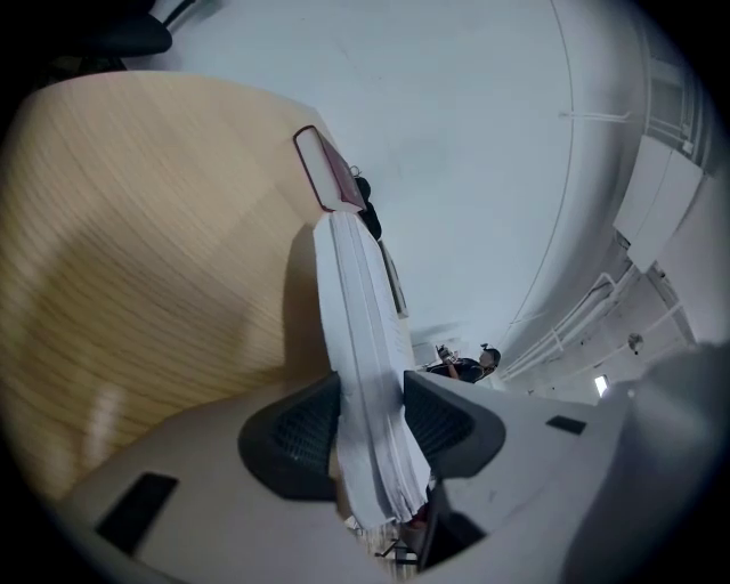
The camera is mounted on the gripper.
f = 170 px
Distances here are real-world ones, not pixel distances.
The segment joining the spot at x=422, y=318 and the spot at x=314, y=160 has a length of 180.9 centimeters.
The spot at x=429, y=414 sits 6.9 centimeters from the camera.
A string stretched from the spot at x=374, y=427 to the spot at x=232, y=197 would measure 19.5 centimeters.
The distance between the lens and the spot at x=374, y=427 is 8.7 centimeters.
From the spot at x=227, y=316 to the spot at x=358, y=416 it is 10.0 centimeters.
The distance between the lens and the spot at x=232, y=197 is 10.8 centimeters.
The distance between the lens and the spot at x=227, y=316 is 8.8 centimeters.
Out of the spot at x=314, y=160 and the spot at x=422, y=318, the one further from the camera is the spot at x=422, y=318.
